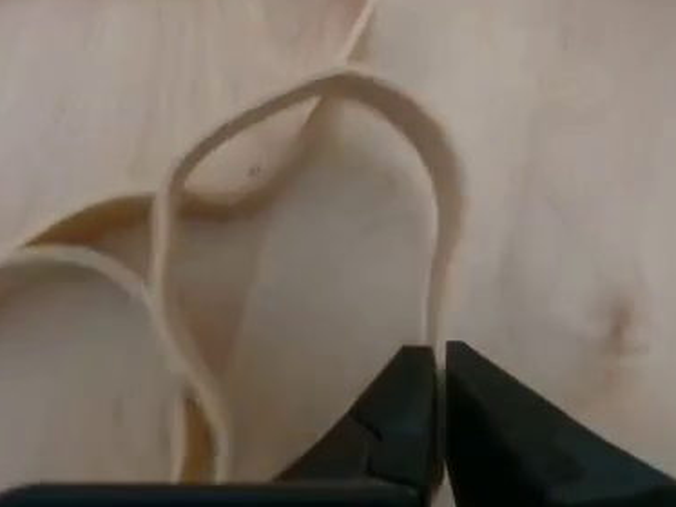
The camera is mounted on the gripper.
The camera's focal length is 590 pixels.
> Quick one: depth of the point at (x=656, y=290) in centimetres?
11.9cm
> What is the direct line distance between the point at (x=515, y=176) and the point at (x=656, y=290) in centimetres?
3.8cm
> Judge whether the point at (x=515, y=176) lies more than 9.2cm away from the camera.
yes
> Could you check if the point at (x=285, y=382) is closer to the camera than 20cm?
yes
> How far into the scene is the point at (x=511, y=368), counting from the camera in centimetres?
11.7cm
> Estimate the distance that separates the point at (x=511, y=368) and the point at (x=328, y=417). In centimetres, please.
3.8cm
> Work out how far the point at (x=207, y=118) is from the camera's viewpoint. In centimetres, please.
12.6cm
